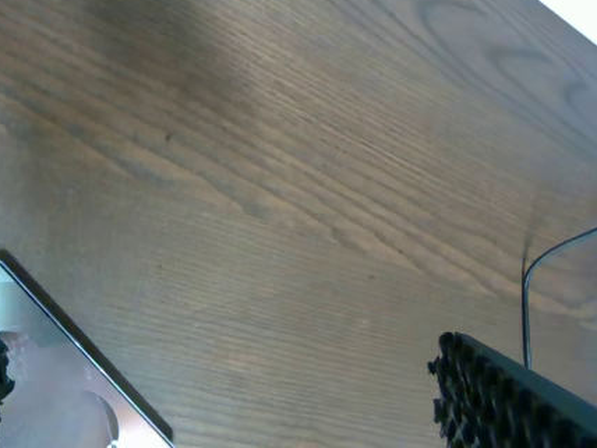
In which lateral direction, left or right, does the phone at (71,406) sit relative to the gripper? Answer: left
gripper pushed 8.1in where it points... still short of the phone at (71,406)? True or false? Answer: false
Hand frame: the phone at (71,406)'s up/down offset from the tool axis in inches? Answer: down 5.9in
